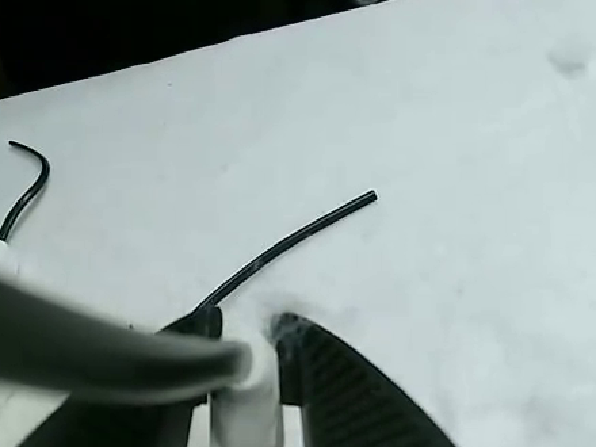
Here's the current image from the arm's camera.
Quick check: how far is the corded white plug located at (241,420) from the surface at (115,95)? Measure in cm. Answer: 36.6cm
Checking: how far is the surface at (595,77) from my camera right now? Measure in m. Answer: 0.320m
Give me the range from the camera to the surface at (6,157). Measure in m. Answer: 0.422m
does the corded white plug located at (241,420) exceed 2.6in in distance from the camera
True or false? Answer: true
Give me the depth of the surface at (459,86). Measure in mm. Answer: 343mm
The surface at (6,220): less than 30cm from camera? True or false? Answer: false
